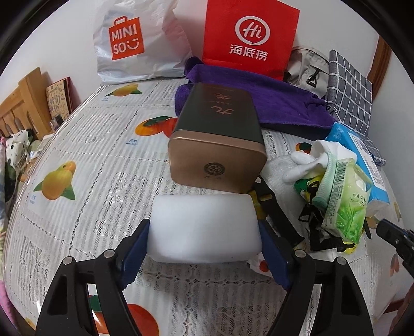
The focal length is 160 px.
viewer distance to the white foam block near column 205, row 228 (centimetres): 11
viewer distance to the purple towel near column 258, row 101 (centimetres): 29
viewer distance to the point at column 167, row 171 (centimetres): 17
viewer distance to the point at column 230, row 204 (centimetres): 12
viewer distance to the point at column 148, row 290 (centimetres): 10
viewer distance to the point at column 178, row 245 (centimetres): 10
